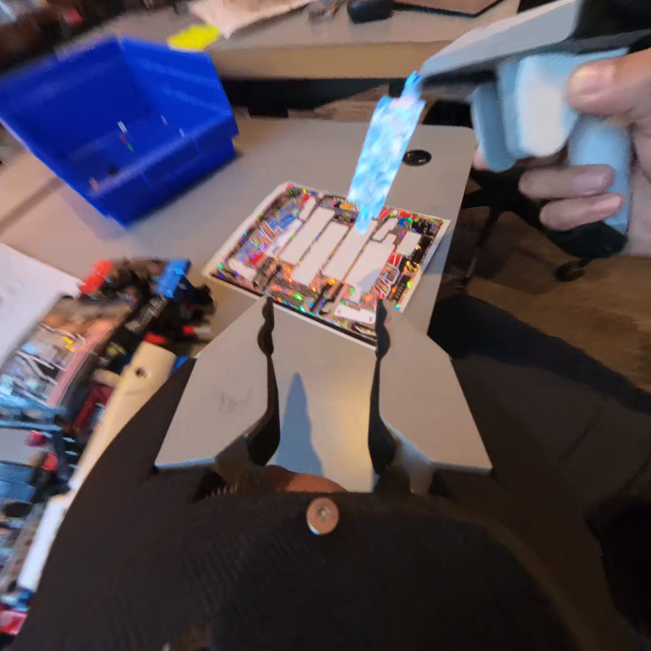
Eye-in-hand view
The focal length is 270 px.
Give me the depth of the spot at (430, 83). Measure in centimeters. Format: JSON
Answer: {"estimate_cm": 14.9}
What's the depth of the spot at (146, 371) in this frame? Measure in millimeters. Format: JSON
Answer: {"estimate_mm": 187}
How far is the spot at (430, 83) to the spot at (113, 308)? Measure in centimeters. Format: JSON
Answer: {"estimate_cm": 24.2}
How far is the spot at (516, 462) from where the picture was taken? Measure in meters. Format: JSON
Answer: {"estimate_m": 0.062}
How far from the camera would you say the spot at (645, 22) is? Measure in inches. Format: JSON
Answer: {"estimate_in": 4.7}
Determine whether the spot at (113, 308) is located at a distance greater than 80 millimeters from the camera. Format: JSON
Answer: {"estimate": true}
